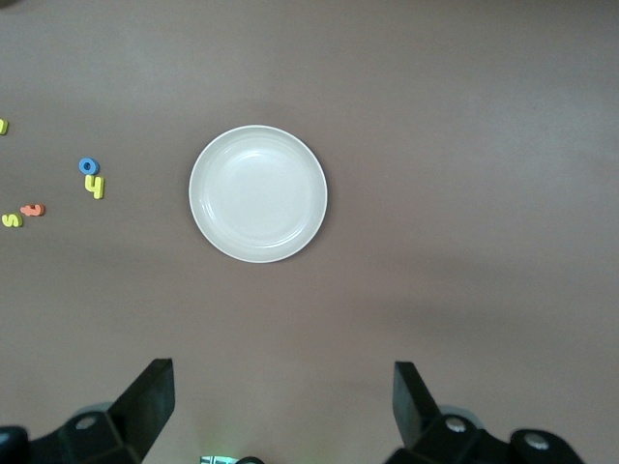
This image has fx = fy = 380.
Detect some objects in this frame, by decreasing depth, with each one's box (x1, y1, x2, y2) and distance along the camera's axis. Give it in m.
yellow letter: [2, 214, 23, 227], 0.568 m
orange letter: [20, 204, 44, 217], 0.566 m
yellow letter: [85, 175, 104, 199], 0.560 m
white plate: [189, 126, 327, 263], 0.558 m
blue letter o: [78, 158, 100, 175], 0.557 m

